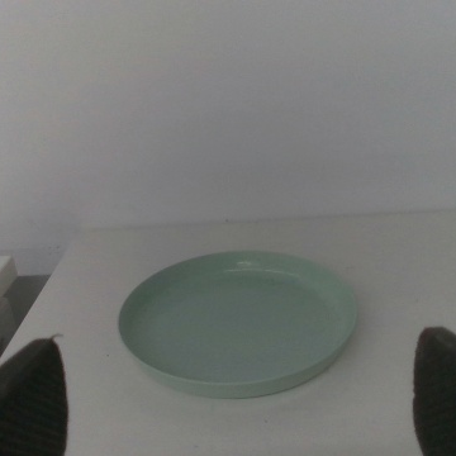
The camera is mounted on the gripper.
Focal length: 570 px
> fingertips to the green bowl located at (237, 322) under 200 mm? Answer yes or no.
no
